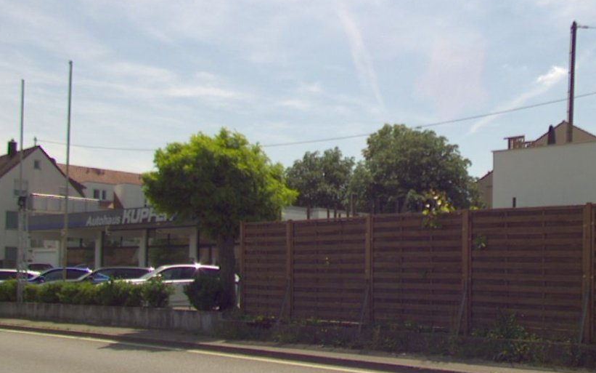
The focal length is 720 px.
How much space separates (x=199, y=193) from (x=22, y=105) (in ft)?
35.7

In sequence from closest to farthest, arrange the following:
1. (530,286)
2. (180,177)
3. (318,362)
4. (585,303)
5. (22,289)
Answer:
(585,303)
(530,286)
(318,362)
(180,177)
(22,289)

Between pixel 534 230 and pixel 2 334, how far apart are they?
13.3 m

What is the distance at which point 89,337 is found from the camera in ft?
51.0

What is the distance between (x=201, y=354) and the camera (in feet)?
40.3

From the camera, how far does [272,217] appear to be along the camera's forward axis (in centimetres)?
1670

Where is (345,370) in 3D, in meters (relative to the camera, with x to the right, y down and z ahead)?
(0.67, 2.48, 9.90)

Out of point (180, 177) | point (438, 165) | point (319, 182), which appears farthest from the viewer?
point (319, 182)

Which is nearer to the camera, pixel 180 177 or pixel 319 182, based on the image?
pixel 180 177

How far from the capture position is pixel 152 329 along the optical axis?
16.3 m

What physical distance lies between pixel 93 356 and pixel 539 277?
7.51 meters

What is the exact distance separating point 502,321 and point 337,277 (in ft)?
10.6

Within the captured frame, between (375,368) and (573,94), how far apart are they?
22487mm

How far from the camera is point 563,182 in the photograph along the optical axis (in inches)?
848

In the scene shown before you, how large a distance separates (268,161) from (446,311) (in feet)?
23.9

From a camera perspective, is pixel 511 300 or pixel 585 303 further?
pixel 511 300

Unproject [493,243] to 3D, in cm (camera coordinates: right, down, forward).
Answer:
(285, 80, 1034)

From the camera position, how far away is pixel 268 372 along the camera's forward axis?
9.96 m

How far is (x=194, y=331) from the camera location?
15.1 m

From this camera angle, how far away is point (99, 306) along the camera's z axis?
18.3 meters

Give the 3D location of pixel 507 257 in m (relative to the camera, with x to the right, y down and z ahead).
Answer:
(3.00, 0.97, 10.14)

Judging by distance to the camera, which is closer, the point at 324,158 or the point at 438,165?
the point at 438,165

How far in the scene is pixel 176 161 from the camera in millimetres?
15414
